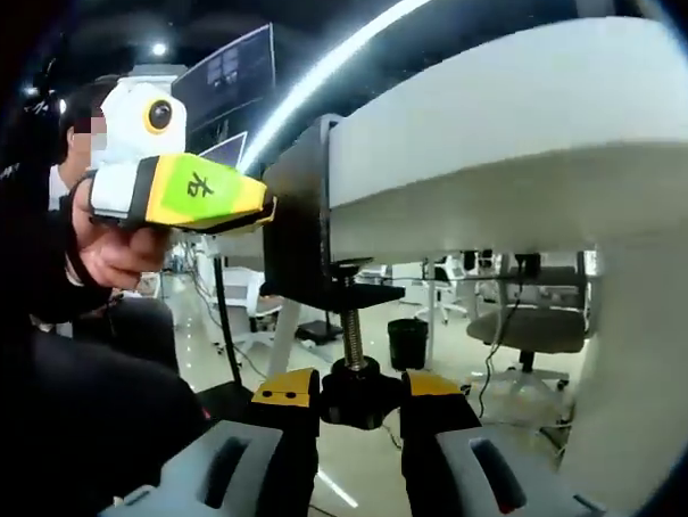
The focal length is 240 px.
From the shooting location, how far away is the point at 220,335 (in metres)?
1.787

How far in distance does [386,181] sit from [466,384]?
1356mm

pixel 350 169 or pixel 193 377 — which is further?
pixel 193 377

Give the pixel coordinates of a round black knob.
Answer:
(357, 395)

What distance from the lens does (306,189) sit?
66 millimetres

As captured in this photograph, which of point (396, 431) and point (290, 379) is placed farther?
point (396, 431)

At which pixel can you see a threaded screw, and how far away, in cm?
(354, 322), 9.3 cm

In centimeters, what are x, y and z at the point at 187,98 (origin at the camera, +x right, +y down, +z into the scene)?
(-73.7, -71.3, 73.2)

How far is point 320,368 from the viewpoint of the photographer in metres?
1.465

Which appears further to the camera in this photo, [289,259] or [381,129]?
[289,259]

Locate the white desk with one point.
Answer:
(522,106)

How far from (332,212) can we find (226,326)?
1007mm

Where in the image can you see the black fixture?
[300,214]

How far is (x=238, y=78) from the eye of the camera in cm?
65.8

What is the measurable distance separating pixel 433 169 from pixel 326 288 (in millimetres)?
40

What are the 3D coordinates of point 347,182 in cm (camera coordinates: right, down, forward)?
(0.1, -1.8, 5.5)

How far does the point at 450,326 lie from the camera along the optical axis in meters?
2.108

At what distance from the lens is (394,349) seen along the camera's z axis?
136.5cm

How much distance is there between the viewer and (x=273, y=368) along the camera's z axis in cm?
69.3

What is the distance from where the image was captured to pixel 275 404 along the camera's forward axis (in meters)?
0.074

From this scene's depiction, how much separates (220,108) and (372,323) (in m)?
2.291
